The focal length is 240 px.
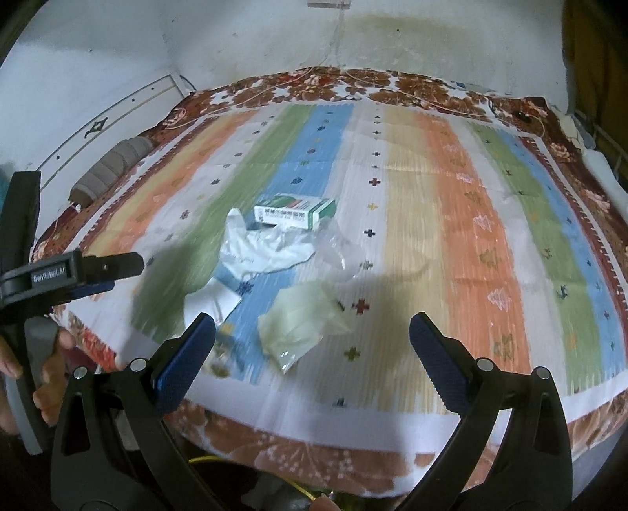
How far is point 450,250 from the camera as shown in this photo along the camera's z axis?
301 mm

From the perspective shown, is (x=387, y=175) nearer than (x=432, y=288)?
No

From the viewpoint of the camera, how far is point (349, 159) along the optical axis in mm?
470

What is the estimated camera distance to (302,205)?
1.087 ft

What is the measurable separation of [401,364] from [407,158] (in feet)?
1.35

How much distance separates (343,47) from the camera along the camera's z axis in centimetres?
79.0

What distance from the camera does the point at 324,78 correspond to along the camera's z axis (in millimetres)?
870

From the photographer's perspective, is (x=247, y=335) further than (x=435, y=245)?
No

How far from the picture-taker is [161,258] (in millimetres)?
349

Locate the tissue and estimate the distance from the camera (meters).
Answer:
(213,300), 0.283 meters

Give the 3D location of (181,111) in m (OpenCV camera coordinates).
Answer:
(-0.655, -0.689, 0.946)

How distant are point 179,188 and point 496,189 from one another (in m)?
0.70

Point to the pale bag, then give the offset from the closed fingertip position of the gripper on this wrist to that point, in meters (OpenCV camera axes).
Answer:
(302, 326), offset (-0.009, 0.034, 0.082)

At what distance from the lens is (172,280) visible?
31.6 centimetres

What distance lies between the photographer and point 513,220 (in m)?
0.32

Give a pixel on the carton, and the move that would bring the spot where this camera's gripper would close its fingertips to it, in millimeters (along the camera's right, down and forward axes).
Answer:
[294,212], offset (-24, -85, 188)

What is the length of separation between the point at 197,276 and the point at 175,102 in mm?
1281

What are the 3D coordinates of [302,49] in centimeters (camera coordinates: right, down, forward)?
(-4.2, -92.4, 84.1)

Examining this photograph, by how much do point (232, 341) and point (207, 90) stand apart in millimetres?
1349

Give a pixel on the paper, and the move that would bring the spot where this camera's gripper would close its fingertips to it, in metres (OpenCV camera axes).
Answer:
[258, 251], offset (-0.064, -0.033, 0.155)

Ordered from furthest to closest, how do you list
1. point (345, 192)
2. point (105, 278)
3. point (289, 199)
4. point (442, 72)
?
1. point (442, 72)
2. point (345, 192)
3. point (289, 199)
4. point (105, 278)
